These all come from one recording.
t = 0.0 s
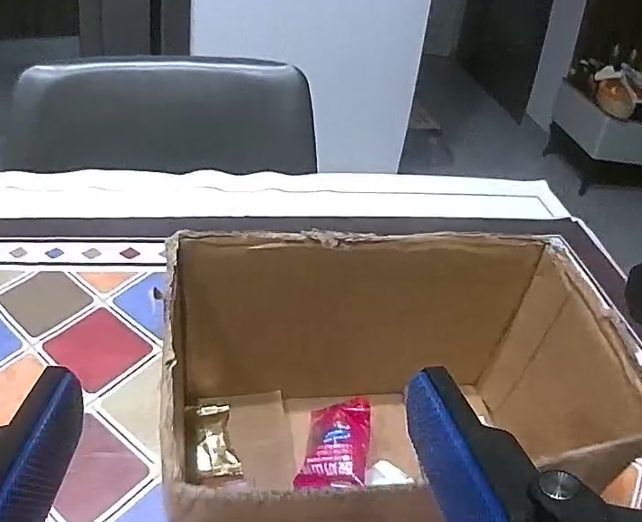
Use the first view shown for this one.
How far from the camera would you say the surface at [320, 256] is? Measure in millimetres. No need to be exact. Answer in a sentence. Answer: The scene depth at the surface at [320, 256] is 302 millimeters.
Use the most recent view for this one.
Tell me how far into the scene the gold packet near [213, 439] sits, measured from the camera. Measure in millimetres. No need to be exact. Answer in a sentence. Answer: The z-distance from the camera to the gold packet near [213, 439] is 341 millimeters.
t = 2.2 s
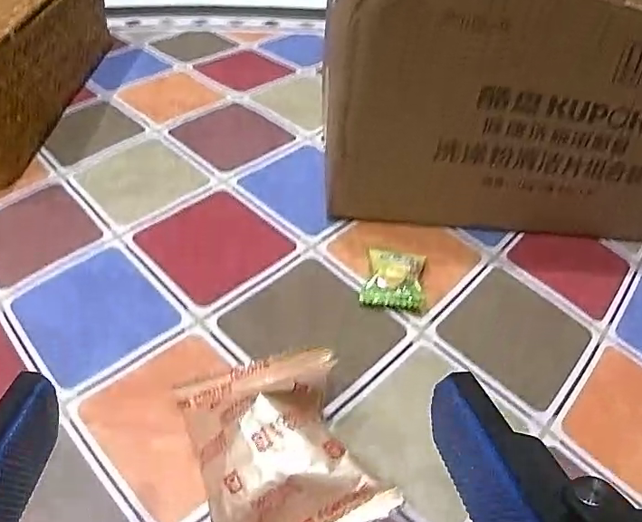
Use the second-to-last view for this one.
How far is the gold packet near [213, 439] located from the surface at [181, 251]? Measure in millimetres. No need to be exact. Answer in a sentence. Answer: The Euclidean distance from the gold packet near [213, 439] to the surface at [181, 251] measures 134 millimeters.
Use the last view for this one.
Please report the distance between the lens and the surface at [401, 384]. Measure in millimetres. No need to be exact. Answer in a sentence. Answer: The surface at [401, 384] lies at roughly 239 millimeters from the camera.
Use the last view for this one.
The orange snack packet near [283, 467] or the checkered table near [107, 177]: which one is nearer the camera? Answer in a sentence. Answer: Comparing the orange snack packet near [283, 467] and the checkered table near [107, 177], the smaller distance from the camera belongs to the orange snack packet.
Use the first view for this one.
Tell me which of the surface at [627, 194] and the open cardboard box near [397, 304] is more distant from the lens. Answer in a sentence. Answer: Measured from the camera, the farther of the surface at [627, 194] and the open cardboard box near [397, 304] is the surface at [627, 194].
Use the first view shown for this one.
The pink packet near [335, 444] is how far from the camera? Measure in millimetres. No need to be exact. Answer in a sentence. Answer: From where the picture was taken, the pink packet near [335, 444] is about 322 millimeters away.
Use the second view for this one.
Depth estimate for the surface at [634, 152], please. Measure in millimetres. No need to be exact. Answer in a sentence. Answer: By my estimate, the surface at [634, 152] is 272 millimeters from the camera.
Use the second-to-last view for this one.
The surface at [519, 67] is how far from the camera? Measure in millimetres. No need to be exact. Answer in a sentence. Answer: The estimated depth of the surface at [519, 67] from the camera is 2724 millimeters.
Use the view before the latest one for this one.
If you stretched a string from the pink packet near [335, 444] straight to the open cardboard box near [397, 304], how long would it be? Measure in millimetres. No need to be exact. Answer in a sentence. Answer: The distance from the pink packet near [335, 444] to the open cardboard box near [397, 304] is 92 millimeters.
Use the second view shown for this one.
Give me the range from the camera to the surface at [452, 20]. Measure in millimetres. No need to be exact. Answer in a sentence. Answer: Relative to the camera, the surface at [452, 20] sits at a depth of 224 millimeters.
